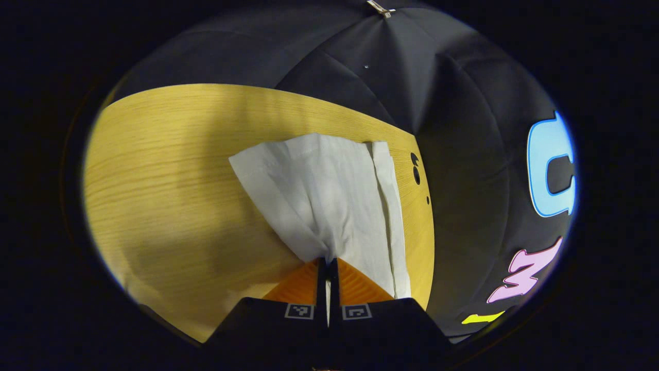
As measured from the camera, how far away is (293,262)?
127 mm

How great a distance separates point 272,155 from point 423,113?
506mm

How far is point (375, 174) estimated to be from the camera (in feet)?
0.75

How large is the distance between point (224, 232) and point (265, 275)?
50mm

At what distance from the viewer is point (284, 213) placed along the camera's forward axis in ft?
0.41

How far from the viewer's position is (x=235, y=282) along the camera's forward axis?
0.09m

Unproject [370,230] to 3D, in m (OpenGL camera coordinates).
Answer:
(0.053, -0.062, -0.200)

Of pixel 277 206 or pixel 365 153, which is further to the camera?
pixel 365 153

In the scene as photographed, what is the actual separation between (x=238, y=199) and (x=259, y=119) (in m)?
0.09

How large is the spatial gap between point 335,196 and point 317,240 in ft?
0.18

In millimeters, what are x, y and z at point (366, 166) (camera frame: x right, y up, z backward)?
(51, 33, -216)

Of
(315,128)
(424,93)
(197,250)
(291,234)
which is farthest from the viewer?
(424,93)

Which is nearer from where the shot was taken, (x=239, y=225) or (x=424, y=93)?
(x=239, y=225)

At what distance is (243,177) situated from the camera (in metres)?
0.11

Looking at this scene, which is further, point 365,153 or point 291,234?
point 365,153

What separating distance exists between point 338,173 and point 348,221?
60 millimetres

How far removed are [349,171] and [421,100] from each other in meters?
0.43

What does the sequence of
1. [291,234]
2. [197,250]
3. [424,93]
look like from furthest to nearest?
[424,93]
[291,234]
[197,250]

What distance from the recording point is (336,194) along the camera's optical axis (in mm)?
168

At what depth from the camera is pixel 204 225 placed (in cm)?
9.0

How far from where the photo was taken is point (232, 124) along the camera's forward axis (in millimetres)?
117

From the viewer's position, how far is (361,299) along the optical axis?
7.5cm

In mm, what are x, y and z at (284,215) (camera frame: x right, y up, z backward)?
(-35, -24, -124)
